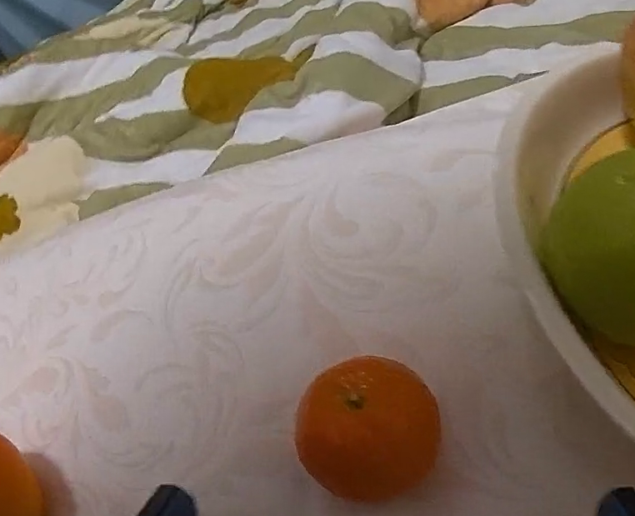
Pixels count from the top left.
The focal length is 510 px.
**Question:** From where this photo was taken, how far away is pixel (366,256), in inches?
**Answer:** 7.0 in from the camera.

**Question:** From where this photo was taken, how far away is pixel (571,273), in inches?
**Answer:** 4.3 in from the camera.

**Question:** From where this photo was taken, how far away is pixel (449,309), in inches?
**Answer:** 6.1 in from the camera.

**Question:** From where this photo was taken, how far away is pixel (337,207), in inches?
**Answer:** 7.7 in from the camera.

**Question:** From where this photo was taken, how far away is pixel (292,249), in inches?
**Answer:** 7.4 in from the camera.

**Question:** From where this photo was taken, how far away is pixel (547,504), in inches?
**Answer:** 4.4 in from the camera.

